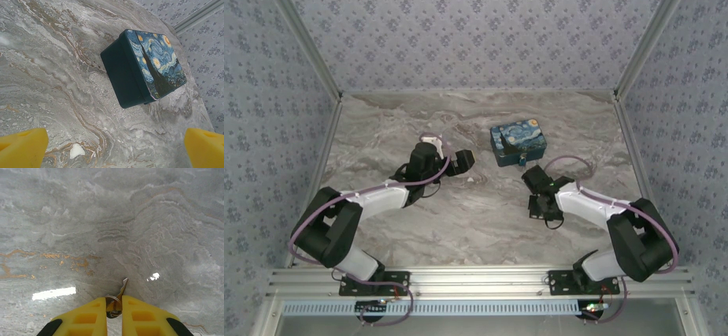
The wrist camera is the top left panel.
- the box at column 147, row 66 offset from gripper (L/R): right: 5 cm
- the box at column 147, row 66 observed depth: 23 cm
